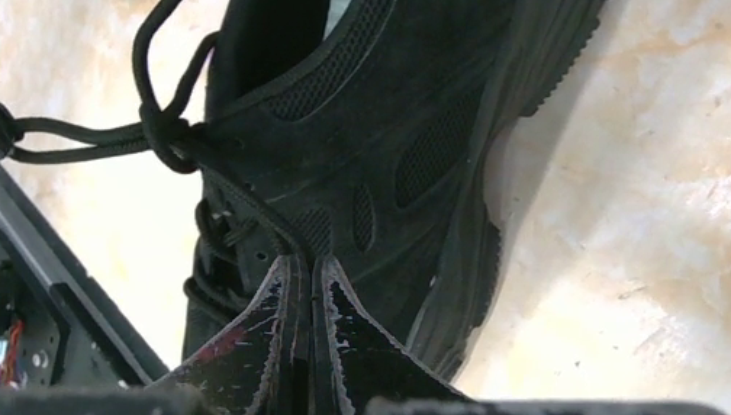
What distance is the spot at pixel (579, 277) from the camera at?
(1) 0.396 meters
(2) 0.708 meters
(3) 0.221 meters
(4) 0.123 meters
3

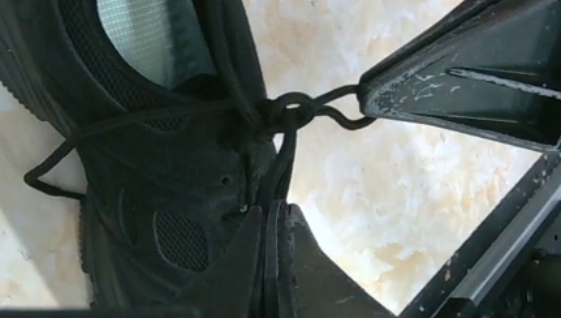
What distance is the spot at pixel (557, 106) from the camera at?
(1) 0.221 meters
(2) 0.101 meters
1

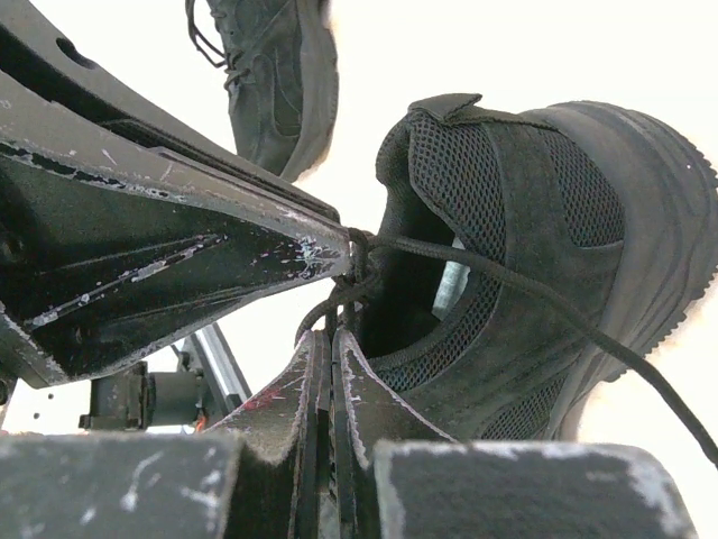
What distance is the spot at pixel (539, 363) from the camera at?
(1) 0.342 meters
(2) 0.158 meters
2

